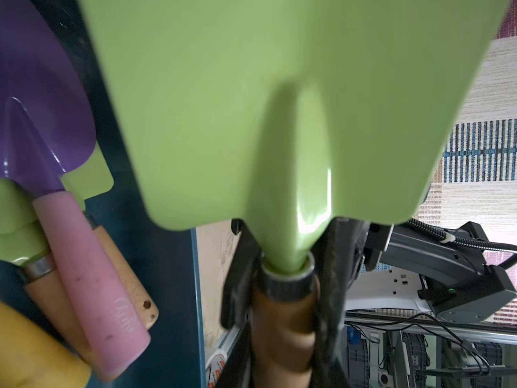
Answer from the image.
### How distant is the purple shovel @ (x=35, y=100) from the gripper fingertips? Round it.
18 centimeters

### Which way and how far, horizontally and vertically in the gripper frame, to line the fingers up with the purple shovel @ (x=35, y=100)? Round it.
15 centimeters left / 7 centimeters up

